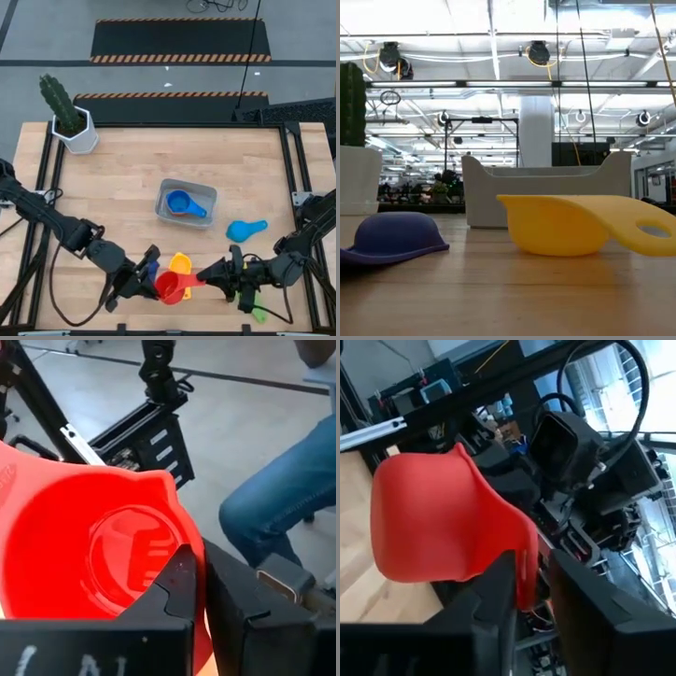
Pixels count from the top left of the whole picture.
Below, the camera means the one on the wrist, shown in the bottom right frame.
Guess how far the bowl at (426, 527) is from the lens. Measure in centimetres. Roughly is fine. 14 cm
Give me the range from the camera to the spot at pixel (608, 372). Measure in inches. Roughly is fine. 164 in
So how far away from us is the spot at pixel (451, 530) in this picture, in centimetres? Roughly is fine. 14 cm
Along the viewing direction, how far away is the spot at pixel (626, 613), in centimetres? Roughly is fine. 6 cm
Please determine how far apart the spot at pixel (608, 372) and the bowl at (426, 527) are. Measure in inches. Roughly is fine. 184 in
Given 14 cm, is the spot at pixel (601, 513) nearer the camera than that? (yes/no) no
